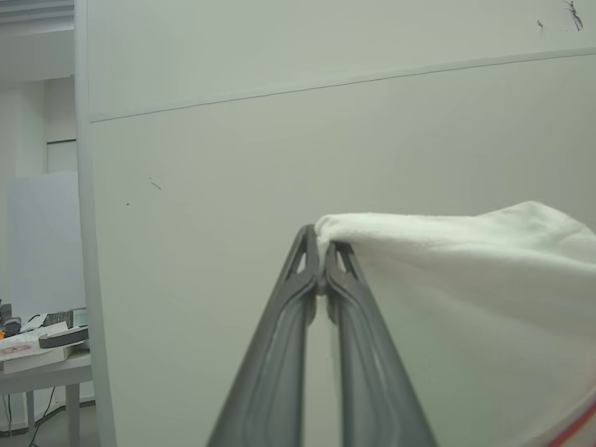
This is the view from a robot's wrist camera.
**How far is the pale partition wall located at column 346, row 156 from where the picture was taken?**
about 52.6 centimeters

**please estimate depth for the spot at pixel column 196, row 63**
about 54.7 centimeters

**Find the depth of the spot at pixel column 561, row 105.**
about 53.5 centimeters

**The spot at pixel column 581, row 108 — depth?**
about 53.5 centimeters

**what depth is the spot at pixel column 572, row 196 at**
about 51.8 centimeters

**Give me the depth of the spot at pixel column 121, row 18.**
about 55.9 centimeters

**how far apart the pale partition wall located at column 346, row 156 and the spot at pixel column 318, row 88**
about 13.6 centimeters

